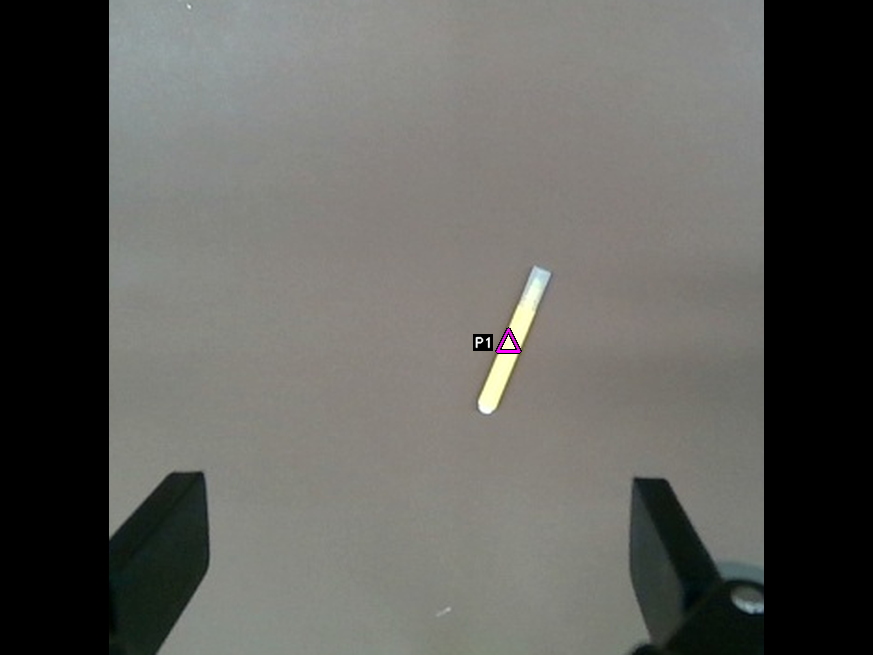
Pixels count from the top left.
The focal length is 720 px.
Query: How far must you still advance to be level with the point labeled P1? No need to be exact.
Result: 17 inches
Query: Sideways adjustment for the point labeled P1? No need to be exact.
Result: 2 inches to the right
